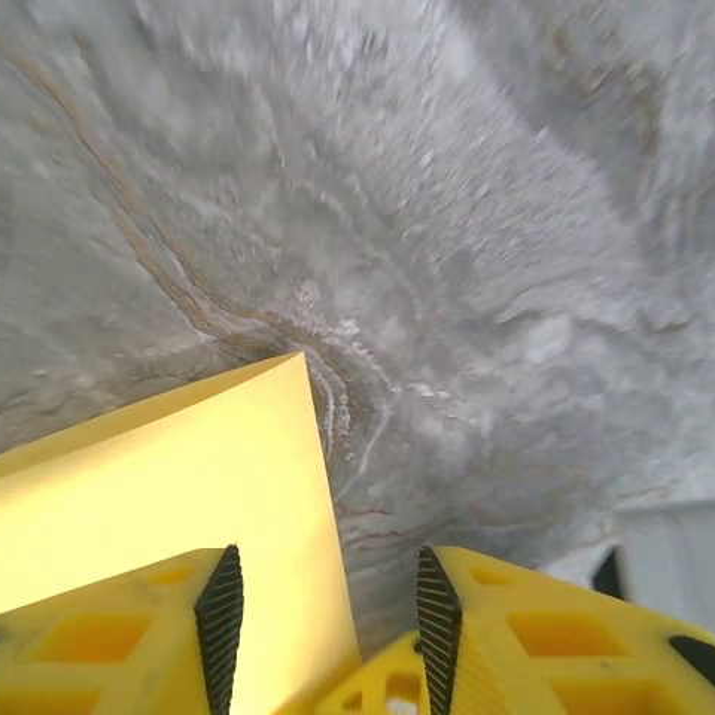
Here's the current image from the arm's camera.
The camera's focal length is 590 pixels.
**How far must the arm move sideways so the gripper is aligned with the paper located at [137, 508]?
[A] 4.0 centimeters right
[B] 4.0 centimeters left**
[B]

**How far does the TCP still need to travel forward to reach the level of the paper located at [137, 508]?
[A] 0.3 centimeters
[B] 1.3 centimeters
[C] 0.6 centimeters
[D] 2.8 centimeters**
[D]

